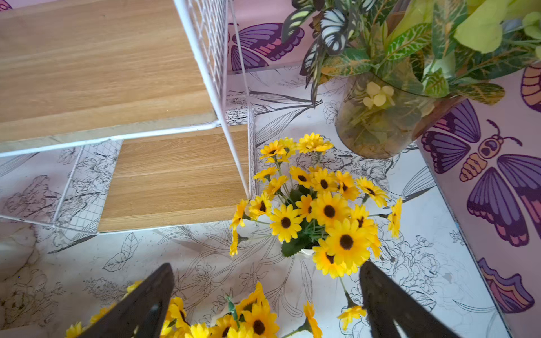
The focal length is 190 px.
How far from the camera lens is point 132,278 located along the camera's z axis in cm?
31.9

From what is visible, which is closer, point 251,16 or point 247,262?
point 247,262

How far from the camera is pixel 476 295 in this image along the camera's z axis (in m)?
0.273

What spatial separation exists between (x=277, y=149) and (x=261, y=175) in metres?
0.041

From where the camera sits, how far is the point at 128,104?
0.127 meters

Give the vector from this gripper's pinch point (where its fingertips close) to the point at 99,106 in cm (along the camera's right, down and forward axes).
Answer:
(-11.4, -8.8, 3.4)

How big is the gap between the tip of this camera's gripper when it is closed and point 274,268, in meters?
0.238

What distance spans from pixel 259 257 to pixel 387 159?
0.296 m

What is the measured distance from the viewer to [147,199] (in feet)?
1.187

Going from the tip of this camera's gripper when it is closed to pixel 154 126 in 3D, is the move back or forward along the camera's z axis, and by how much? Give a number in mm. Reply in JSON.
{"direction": "forward", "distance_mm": 27}

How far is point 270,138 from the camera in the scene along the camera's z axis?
0.413 m

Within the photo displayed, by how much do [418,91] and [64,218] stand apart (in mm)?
618

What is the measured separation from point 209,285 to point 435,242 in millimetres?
370

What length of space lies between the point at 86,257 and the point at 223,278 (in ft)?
0.831

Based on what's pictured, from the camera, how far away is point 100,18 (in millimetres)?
183

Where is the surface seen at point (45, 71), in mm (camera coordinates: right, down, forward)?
(-179, -71, 154)

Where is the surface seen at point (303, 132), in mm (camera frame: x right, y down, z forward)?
(83, -67, 412)

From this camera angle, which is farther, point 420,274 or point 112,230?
point 112,230

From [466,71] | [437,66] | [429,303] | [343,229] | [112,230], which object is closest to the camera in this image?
[343,229]

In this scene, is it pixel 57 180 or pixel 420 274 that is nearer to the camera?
pixel 420 274

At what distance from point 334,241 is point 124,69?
214 millimetres

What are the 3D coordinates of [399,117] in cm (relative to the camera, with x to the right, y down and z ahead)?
(19.0, -6.3, 26.8)

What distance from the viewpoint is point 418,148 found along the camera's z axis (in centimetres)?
37.4

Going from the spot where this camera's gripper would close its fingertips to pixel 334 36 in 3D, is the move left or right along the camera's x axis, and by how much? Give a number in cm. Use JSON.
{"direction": "right", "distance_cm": 7.0}

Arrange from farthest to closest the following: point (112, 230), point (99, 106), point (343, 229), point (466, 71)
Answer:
point (112, 230), point (466, 71), point (343, 229), point (99, 106)

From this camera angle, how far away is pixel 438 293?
0.910 ft

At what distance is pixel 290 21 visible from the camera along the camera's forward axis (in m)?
0.246
